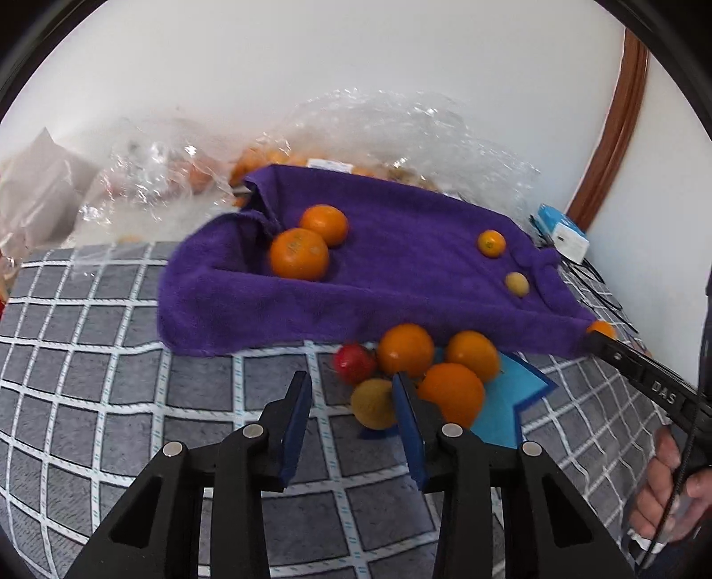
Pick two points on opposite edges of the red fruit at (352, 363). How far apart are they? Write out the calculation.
Physical size ~ 2.2 cm
Edge pixels: (336, 374), (371, 352)
Size in pixels = sqrt((371 - 336)**2 + (374 - 352)**2) = 41 px
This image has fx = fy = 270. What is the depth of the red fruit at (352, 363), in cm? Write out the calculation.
Depth = focal length * physical size / size in pixels = 270 * 2.2 / 41 = 14.5 cm
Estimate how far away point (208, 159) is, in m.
0.23
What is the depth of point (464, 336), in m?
0.16
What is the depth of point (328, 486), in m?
0.10
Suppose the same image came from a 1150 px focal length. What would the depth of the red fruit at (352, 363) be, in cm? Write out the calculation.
Depth = focal length * physical size / size in pixels = 1150 * 2.2 / 41 = 61.7 cm
